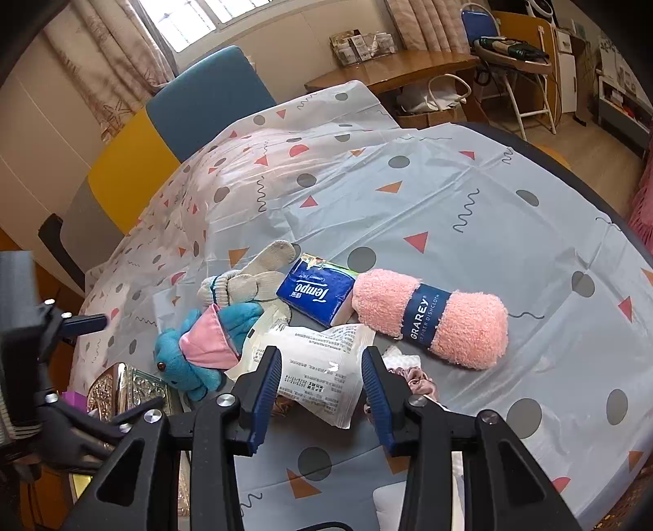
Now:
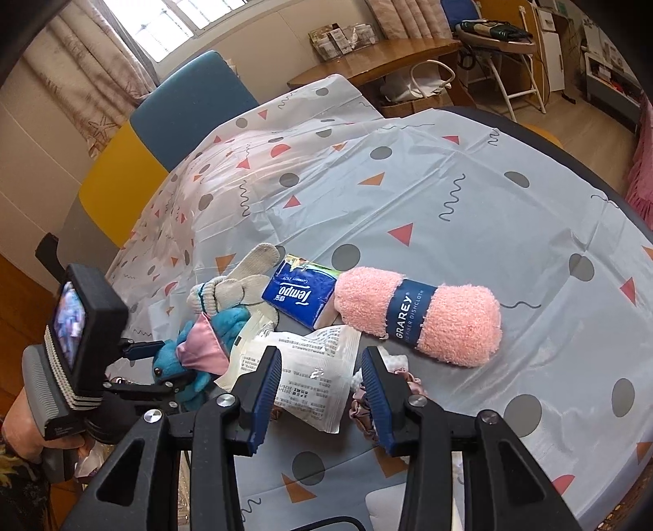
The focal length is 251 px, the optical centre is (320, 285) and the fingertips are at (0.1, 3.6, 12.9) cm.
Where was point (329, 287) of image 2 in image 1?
[346, 286]
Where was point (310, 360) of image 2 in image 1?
[326, 355]
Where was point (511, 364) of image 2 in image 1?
[515, 370]
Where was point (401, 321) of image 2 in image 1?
[417, 322]
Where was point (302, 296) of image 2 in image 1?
[319, 293]
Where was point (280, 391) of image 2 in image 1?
[291, 385]
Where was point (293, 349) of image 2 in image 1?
[310, 343]
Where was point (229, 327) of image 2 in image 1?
[242, 321]
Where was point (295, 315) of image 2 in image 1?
[311, 312]
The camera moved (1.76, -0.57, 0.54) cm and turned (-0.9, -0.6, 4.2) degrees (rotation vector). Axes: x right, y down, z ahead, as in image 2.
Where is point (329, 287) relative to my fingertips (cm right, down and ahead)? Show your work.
In image 1: (346, 286)
Lens distortion: small
With the camera's turn undone = (346, 286) rotated by (0.9, 0.6, -4.2) degrees = (349, 280)
Disparity in x = 349 - 329 = 20 px
Pixels from centre = 349 - 320 = 29 px
Depth = (focal length * move right - pixels from centre * move ahead) / disparity = (251 * 1.76 - 29 * 0.54) / 20 = (441.76 - 15.66) / 20 = 426.1 / 20 = 21.3 cm
Right of the camera = (x - centre x) * depth / focal length = (329 - 320) * 21.3 / 251 = 0.8 cm
Down from the camera = (y - centre y) * depth / focal length = (287 - 285) * 21.3 / 251 = 0.2 cm
Offset = (right, down, depth) - fingertips = (0.8, 0.2, 21.3) - (0.1, 3.6, 12.9) = (0.7, -3.4, 8.4) cm
Between the fingers? no
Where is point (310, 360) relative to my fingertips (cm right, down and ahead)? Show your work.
In image 1: (326, 355)
Lens distortion: small
With the camera's turn undone = (326, 355) rotated by (0.9, 0.6, -4.2) degrees = (334, 350)
Disparity in x = 334 - 310 = 24 px
Pixels from centre = 334 - 320 = 14 px
Depth = (focal length * move right - pixels from centre * move ahead) / disparity = (251 * 1.76 - 14 * 0.54) / 24 = (441.76 - 7.56) / 24 = 434.2 / 24 = 18.1 cm
Right of the camera ~ -0.7 cm
Down from the camera ~ 5.6 cm
Offset = (right, down, depth) - fingertips = (-0.7, 5.6, 18.1) - (0.1, 3.6, 12.9) = (-0.8, 2.0, 5.2) cm
Between the fingers? no
